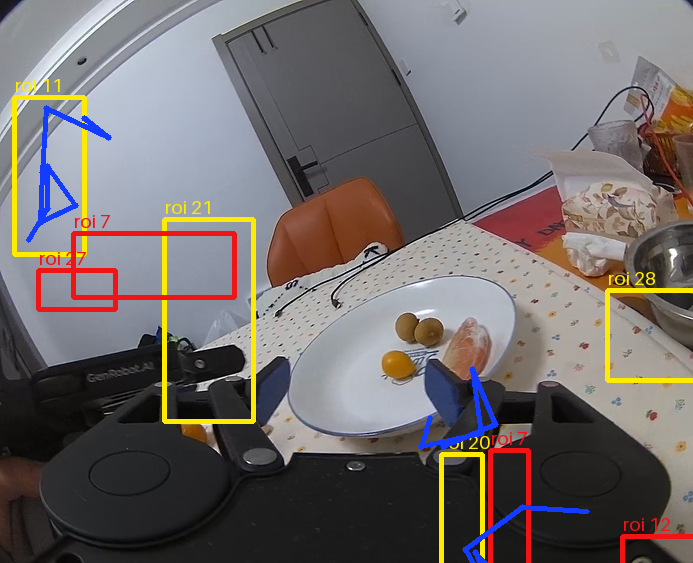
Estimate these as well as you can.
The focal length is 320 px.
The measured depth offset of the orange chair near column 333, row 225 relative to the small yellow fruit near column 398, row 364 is 75.7 centimeters.
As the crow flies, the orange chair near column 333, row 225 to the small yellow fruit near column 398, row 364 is 80.8 centimeters.
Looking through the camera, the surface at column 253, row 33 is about 137.8 centimeters away.
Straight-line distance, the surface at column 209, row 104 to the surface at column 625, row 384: 201.0 centimeters.
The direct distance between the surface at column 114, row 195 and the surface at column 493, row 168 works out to 213.0 centimeters.
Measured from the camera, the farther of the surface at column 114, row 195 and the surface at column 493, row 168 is the surface at column 114, row 195.
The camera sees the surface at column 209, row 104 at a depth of 149.5 centimeters.
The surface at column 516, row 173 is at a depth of 107.2 centimeters.
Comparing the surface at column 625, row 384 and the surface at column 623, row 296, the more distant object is the surface at column 623, row 296.
